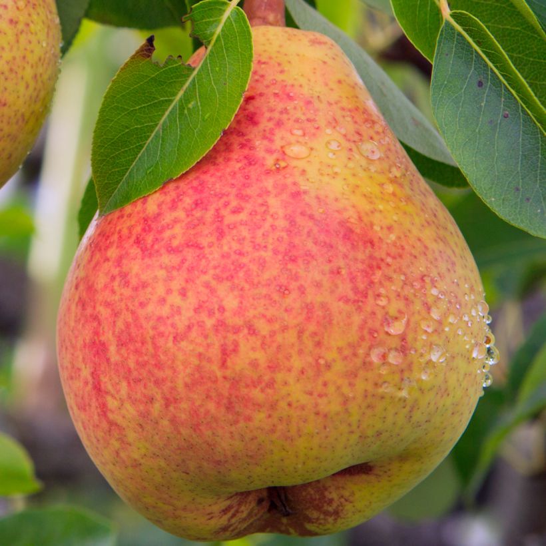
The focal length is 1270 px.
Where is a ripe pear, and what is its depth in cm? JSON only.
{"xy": [277, 317], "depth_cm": 22.5}
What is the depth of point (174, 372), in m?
0.228
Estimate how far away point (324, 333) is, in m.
0.225
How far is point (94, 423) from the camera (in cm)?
24.4
